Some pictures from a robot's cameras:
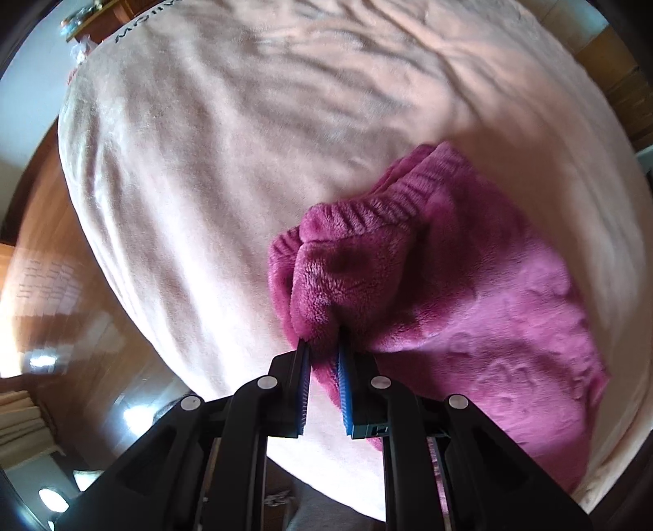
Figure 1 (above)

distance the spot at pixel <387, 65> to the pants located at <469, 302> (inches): 10.4
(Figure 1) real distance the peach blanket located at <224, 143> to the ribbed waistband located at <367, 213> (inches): 7.0
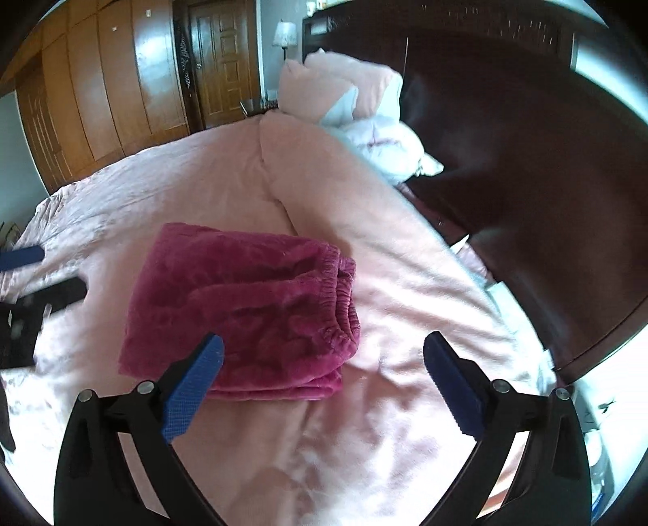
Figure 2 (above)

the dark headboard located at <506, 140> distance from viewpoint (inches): 14.0
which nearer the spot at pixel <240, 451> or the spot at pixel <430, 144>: spot at pixel <240, 451>
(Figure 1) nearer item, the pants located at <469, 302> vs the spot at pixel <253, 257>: pants located at <469, 302>
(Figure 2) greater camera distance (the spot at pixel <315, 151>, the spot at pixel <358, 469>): spot at pixel <315, 151>
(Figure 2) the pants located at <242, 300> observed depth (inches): 11.5
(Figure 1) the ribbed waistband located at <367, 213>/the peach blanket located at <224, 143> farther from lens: peach blanket
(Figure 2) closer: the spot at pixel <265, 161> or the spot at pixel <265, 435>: spot at pixel <265, 435>
